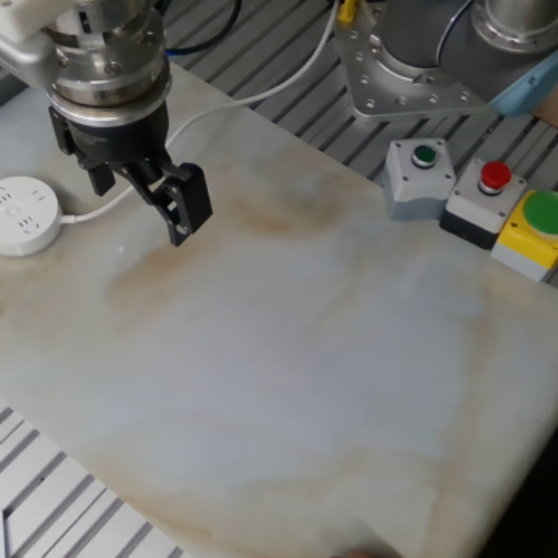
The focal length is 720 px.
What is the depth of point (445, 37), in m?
0.902
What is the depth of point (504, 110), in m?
0.892
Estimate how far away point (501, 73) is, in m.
0.860
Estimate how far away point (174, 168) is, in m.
0.540
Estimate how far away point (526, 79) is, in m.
0.847
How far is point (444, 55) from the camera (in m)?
0.916
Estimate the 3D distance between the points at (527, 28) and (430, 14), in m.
0.147
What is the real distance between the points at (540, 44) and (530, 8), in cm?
5.5
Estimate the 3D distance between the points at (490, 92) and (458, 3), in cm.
11.7
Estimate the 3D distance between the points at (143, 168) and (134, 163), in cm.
1.0
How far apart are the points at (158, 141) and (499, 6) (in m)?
0.474
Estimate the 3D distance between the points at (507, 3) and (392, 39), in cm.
21.4
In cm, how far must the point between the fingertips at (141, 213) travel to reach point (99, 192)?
4.4
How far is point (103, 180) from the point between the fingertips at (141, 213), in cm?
4.6
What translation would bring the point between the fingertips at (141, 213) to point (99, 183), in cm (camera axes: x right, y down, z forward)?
-3.7, -2.6, -0.1
